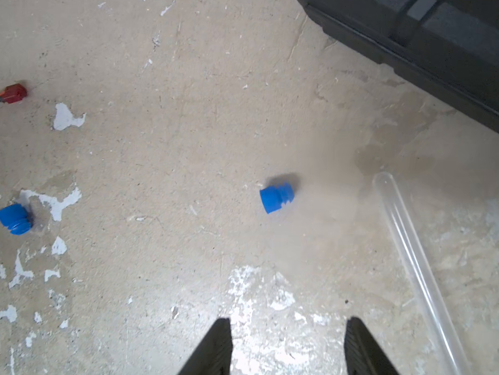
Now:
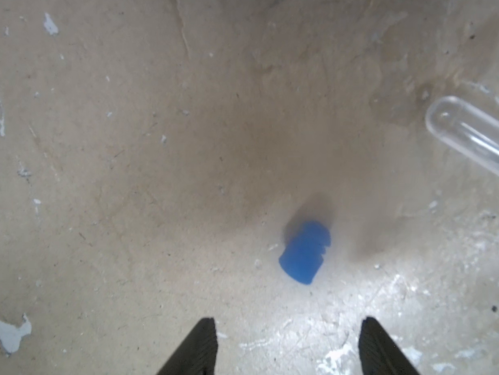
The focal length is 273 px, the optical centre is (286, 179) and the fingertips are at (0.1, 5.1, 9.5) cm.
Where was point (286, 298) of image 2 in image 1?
[245, 217]
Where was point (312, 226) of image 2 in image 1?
[288, 187]
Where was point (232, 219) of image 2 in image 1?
[249, 153]
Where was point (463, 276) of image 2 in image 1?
[342, 272]
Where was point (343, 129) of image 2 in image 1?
[334, 153]
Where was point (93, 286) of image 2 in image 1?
[142, 130]
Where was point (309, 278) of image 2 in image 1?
[268, 212]
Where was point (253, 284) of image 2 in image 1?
[233, 196]
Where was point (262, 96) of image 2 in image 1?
[308, 106]
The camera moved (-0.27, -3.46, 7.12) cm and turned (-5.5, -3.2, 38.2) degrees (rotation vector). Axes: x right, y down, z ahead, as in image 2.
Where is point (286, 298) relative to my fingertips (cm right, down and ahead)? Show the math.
Match in image 1: (245, 217)
Lens distortion: small
With the camera's turn undone = (245, 217) rotated by (5.5, 3.2, -38.2) degrees = (283, 204)
Shift in y = 204 − 298 = -94 px
Pixels from centre = 204 − 179 = 25 px
Depth = (focal length × move down − pixels from centre × move ahead) ÷ shift = (273 × (-3.46) − 25 × 7.12) ÷ (-94) = (-944.58 − 178) ÷ (-94) = -1122.58 ÷ (-94) = 11.9 cm
Right of the camera ≈ 0.0 cm
Down from the camera ≈ 4.9 cm
Offset = (right, down, depth) − fingertips = (0.0, 4.9, 11.9) − (0.1, 5.1, 9.5) = (-0.1, -0.2, 2.4) cm
Between the fingers? no
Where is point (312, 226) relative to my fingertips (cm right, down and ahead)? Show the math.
Match in image 1: (288, 187)
Lens distortion: small
With the camera's turn undone = (288, 187) rotated by (5.5, 3.2, -38.2) degrees = (298, 155)
Shift in y = 155 − 226 = -71 px
Pixels from centre = 155 − 179 = -24 px
Depth = (focal length × move down − pixels from centre × move ahead) ÷ shift = (273 × (-3.46) − (-24) × 7.12) ÷ (-71) = (-944.58 − (-170.88)) ÷ (-71) = -773.7 ÷ (-71) = 10.9 cm
Right of the camera = (x − centre x) × depth ÷ focal length = (312 − 286) × 10.9 ÷ 273 = 1.0 cm
Down from the camera = (y − centre y) × depth ÷ focal length = (226 − 179) × 10.9 ÷ 273 = 1.9 cm
Offset = (right, down, depth) − fingertips = (1.0, 1.9, 10.9) − (0.1, 5.1, 9.5) = (0.9, -3.2, 1.4) cm
Between the fingers? no
